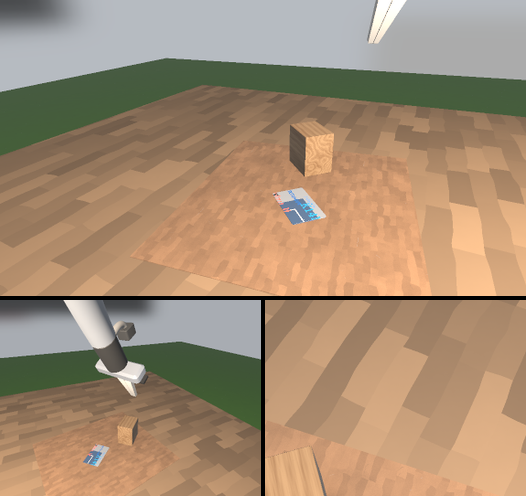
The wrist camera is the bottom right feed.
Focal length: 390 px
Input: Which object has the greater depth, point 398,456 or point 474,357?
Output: point 474,357
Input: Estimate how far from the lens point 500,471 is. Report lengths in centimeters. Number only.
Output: 40.4
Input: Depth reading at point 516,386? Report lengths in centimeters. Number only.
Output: 45.9
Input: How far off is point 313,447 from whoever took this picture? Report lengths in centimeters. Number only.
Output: 40.5
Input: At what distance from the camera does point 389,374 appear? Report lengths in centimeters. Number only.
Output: 45.9
